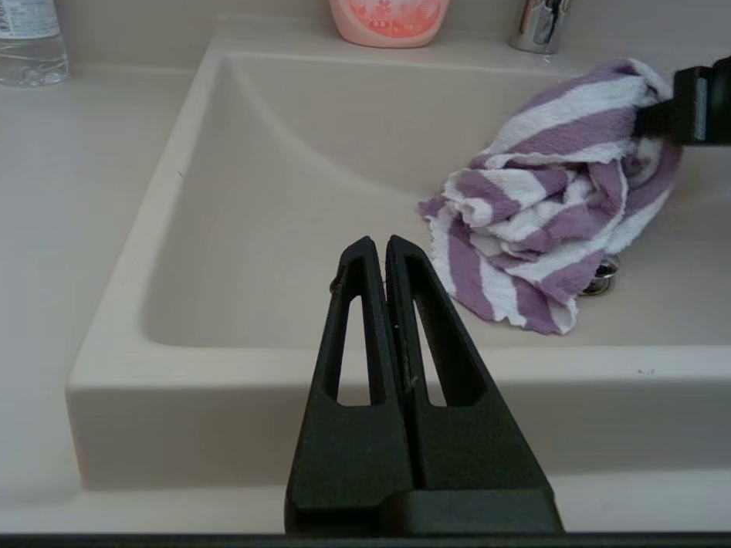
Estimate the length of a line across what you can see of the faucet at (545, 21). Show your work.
Actual size: about 3.8 cm
Edges: (521, 15), (562, 25)
Apparent size = sqrt((562 - 521)^2 + (25 - 15)^2) = 42 px
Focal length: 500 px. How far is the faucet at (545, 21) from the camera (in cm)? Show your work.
Distance from the camera = focal length * actual size / apparent size = 500 * 3.8 / 42 = 45.2 cm
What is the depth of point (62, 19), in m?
0.465
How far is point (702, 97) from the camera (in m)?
0.283
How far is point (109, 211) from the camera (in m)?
0.307
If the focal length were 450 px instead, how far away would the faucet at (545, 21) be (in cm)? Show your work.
Distance from the camera = focal length * actual size / apparent size = 450 * 3.8 / 42 = 40.7 cm
